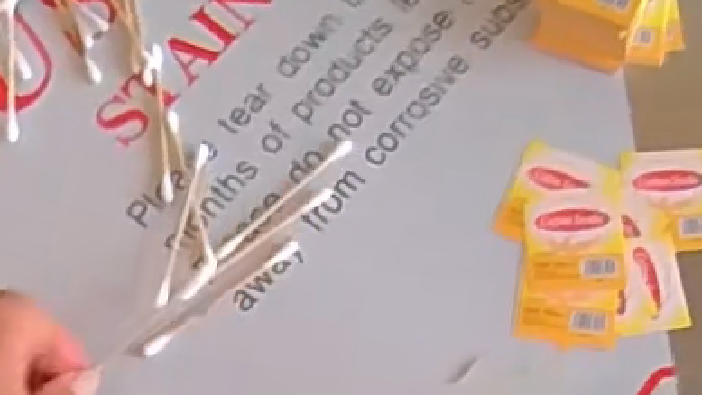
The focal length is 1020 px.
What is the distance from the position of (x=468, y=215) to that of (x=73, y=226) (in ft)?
0.520

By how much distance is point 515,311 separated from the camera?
39.6 cm

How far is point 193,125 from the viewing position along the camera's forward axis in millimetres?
438

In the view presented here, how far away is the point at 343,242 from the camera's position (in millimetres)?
415

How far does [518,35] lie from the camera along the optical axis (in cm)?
43.7

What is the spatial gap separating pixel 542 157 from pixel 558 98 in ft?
0.090

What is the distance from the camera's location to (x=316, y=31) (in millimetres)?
449

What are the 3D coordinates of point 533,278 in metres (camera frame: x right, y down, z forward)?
(0.072, 0.032, 0.400)

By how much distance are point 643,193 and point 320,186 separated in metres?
0.131

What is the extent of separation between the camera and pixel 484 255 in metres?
0.405

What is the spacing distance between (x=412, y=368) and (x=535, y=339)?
0.049 m

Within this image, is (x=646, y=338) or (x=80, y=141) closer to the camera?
(x=646, y=338)

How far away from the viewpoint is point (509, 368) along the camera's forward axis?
388mm

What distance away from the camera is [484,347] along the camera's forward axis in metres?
0.393

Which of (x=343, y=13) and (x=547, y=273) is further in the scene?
(x=343, y=13)

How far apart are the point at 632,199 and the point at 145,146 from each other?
201 mm

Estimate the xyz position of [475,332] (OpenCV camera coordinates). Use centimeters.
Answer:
(4.8, 5.3, 39.5)

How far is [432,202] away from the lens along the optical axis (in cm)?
41.7

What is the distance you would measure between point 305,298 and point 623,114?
15.1 centimetres

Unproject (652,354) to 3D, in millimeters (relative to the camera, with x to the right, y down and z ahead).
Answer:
(116, 60, 383)
